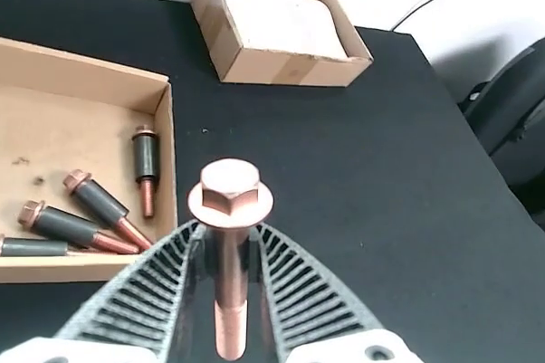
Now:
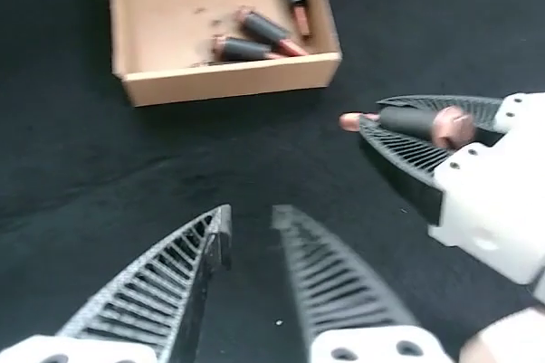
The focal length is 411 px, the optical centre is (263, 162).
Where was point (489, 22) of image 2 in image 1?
[317, 182]
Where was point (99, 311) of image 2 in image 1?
on the gripper
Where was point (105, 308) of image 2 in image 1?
on the gripper
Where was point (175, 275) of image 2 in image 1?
on the gripper
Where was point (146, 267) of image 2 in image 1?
on the gripper
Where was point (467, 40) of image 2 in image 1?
[295, 198]
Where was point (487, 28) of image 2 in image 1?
[315, 188]
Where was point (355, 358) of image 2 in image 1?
on the gripper
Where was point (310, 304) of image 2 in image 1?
on the gripper
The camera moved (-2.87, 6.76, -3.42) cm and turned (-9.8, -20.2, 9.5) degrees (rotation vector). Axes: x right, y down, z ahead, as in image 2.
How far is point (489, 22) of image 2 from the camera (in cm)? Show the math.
In image 1: (317, 182)
Lens distortion: small
With the camera's turn undone = (317, 182) rotated by (9.8, 20.2, -9.5) degrees = (476, 85)
Parallax in y = 85 - 22 = 63 px
Pixels from centre = 85 - 162 = -77 px
Depth = (focal length × move down - pixels from centre × move ahead) / parallax = (411 × 6.76 - (-77) × (-3.42)) / 63 = (2778.36 - 263.34) / 63 = 2515.02 / 63 = 39.9 cm
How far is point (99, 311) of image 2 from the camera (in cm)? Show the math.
In image 1: it moves with the camera, so can't triangulate
Depth ≈ 8.6 cm
